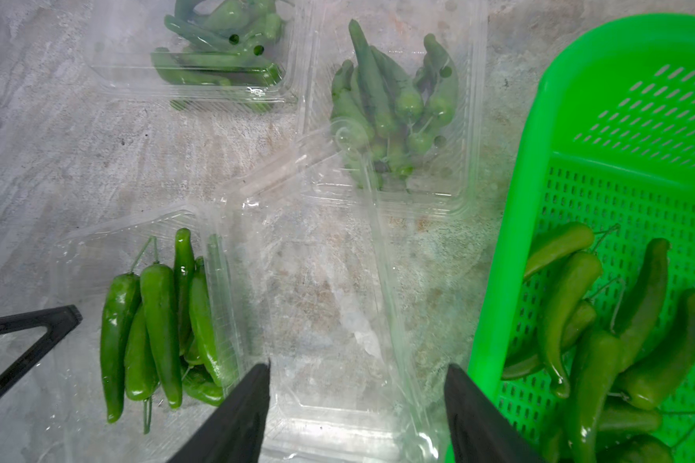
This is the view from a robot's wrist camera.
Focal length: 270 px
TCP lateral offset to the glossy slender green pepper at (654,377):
right: 20.0 centimeters
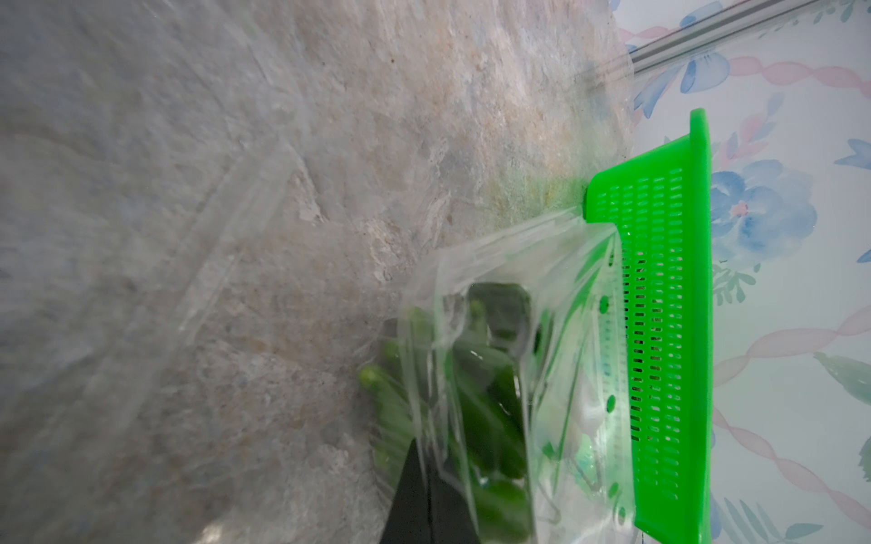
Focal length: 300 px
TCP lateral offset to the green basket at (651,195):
right: 19.2 centimeters
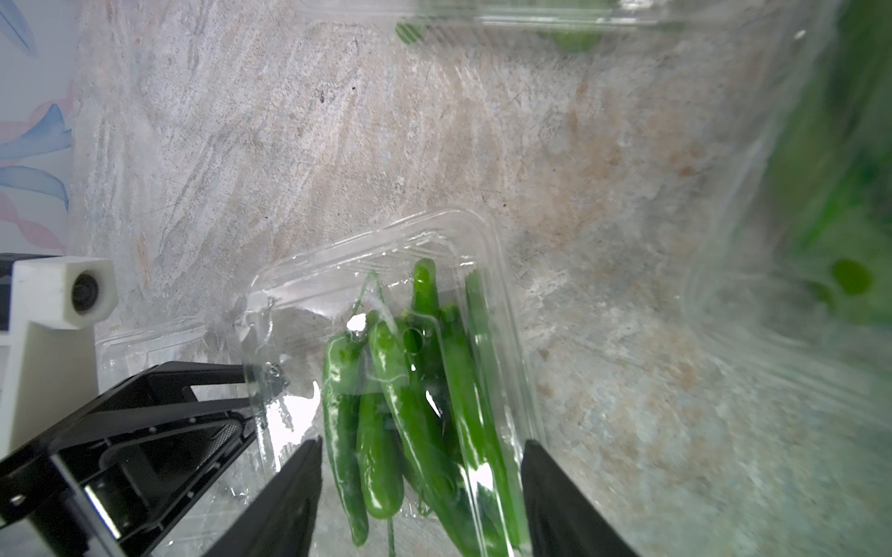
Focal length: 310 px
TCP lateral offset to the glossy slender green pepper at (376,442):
left: 2.7 centimeters
